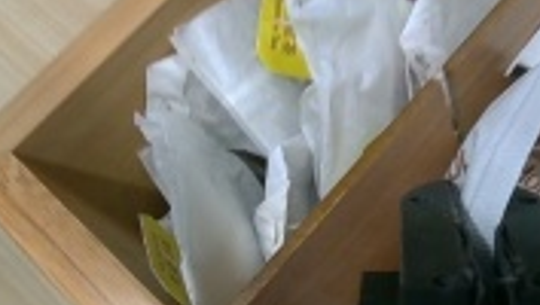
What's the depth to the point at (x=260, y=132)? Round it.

16 cm

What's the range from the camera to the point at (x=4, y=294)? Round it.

24 cm

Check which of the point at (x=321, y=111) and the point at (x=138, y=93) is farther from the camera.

The point at (x=138, y=93)

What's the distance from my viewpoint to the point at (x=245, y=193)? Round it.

16 cm

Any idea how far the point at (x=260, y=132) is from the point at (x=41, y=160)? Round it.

5 cm

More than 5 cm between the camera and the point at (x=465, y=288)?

Yes

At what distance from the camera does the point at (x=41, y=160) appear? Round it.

16 cm

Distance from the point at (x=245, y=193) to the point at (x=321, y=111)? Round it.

3 cm

